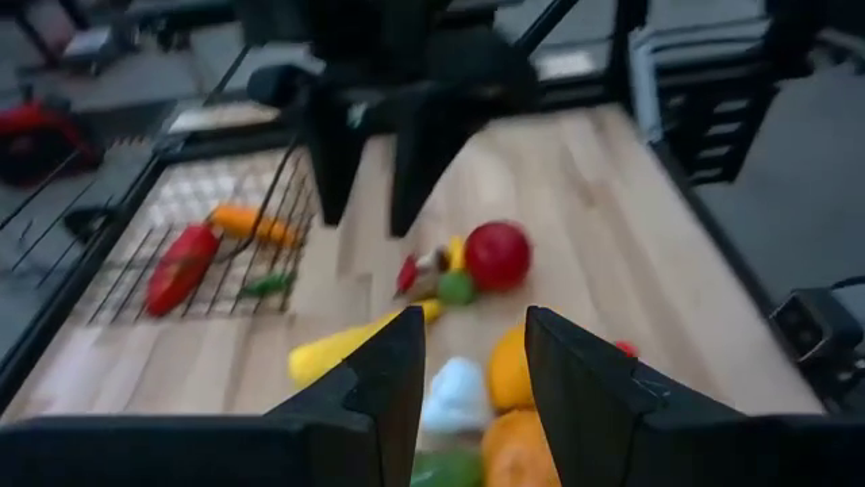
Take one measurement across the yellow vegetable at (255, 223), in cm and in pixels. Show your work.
Physical span ≈ 11.2 cm
Edges: (208, 216), (294, 230)
Apparent span = √((294 - 208)² + (230 - 216)²) = 87 px
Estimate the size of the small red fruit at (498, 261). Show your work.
Physical span ≈ 6.6 cm
Edges: (498, 222), (498, 290)
Apparent span = 290 - 222 = 68 px
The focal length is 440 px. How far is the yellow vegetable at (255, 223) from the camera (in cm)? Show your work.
Depth = focal length × physical span / apparent span = 440 × 11.2 / 87 = 56.6 cm
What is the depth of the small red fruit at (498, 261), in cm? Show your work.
Depth = focal length × physical span / apparent span = 440 × 6.6 / 68 = 42.7 cm
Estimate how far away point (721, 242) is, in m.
0.448
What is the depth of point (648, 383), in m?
0.066
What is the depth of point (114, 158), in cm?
237.8
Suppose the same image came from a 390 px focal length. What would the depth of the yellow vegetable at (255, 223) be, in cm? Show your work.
Depth = focal length × physical span / apparent span = 390 × 11.2 / 87 = 50.2 cm
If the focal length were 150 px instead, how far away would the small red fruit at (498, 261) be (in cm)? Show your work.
Depth = focal length × physical span / apparent span = 150 × 6.6 / 68 = 14.6 cm
